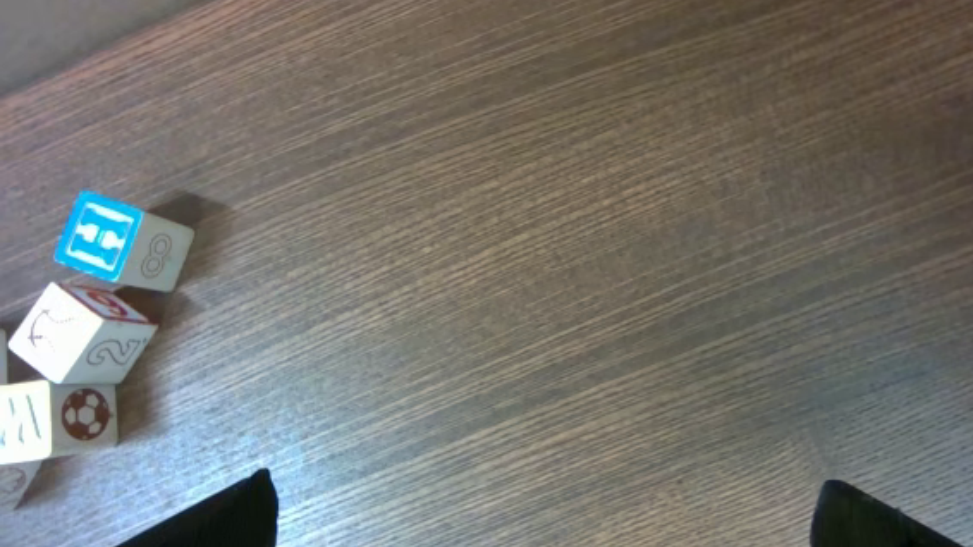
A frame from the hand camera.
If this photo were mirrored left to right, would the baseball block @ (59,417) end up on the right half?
Yes.
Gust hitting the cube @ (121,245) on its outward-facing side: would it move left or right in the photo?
Right.
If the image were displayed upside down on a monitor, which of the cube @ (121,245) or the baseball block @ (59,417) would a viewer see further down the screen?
The cube.
